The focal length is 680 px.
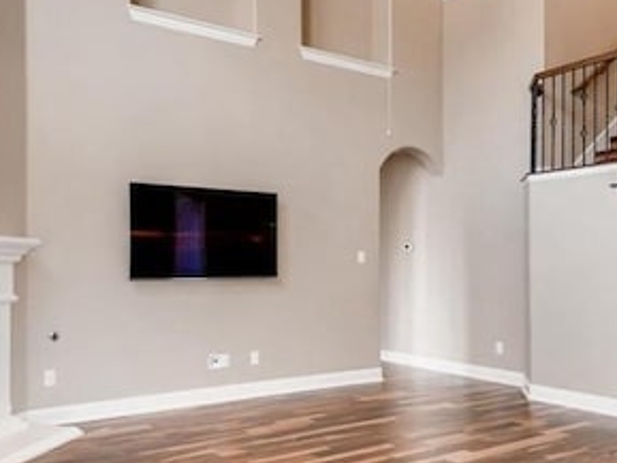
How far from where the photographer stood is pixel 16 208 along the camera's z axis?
4.88 m

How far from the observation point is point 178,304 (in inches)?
222

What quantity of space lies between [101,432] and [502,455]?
274 centimetres

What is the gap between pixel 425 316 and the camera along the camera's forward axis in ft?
25.3

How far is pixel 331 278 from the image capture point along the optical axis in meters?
6.54

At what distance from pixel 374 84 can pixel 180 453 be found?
4.25 m

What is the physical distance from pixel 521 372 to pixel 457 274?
1.29 meters

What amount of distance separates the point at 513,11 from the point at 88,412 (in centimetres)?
539

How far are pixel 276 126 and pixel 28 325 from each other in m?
2.74

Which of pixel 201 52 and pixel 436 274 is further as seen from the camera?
pixel 436 274

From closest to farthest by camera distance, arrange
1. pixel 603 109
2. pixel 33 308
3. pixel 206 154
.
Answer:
pixel 33 308
pixel 206 154
pixel 603 109

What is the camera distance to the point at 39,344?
16.3 ft

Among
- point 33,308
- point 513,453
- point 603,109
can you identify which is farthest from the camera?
point 603,109

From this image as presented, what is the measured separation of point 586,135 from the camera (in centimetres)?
653

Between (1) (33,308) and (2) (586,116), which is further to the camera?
(2) (586,116)

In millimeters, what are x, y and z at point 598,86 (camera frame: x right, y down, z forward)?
(2972, -1477, 6888)

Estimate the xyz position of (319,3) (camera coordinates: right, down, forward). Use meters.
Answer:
(0.12, -2.32, 6.98)

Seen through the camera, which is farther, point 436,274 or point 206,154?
point 436,274

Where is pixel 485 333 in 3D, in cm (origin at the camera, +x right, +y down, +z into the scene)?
(185, 107, 694)

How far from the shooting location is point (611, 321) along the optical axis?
5.28 metres

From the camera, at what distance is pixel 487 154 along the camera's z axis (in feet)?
22.9

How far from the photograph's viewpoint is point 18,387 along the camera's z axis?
4.86 m

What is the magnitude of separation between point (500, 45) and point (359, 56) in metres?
1.44
